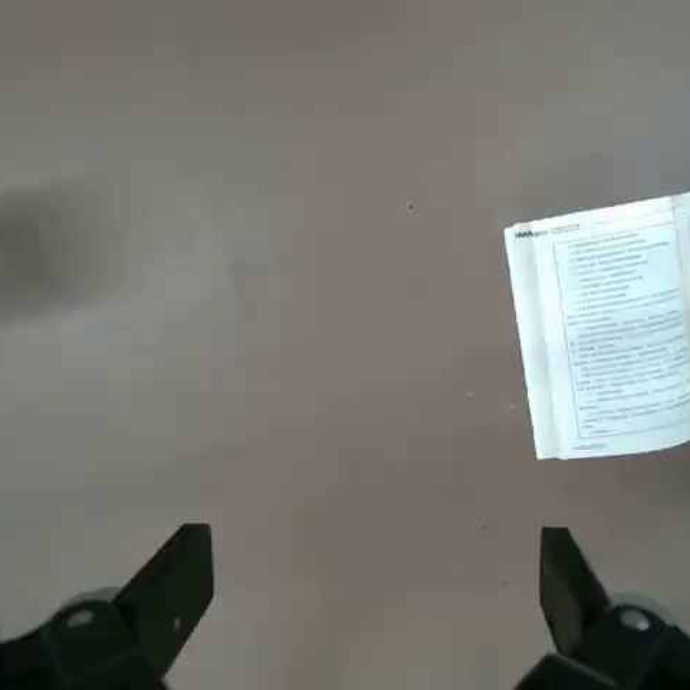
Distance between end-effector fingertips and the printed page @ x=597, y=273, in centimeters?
around 41.9 cm
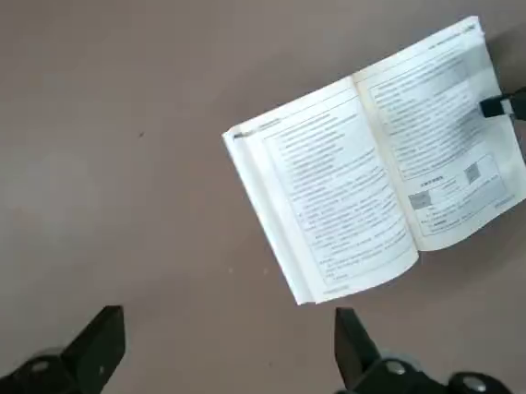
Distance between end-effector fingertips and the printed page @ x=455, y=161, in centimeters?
around 38.0 cm
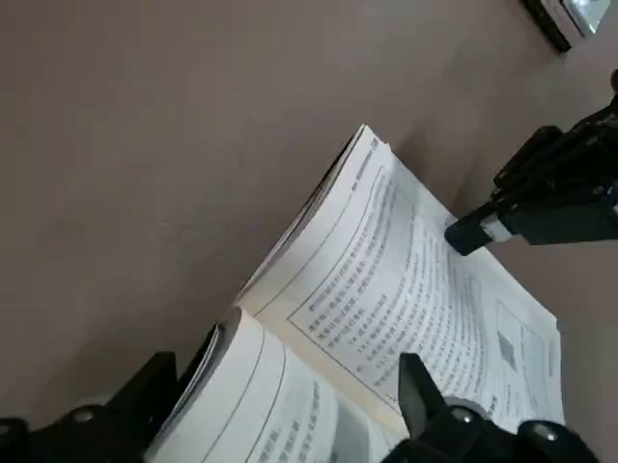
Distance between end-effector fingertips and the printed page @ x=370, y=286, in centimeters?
around 5.8 cm
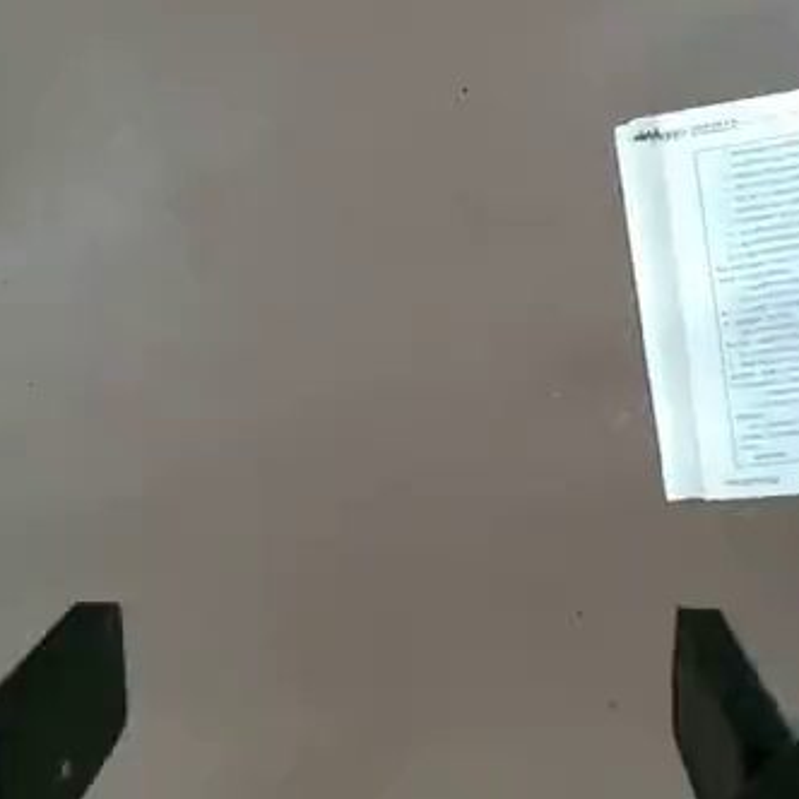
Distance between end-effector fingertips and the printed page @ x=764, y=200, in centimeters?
around 43.7 cm
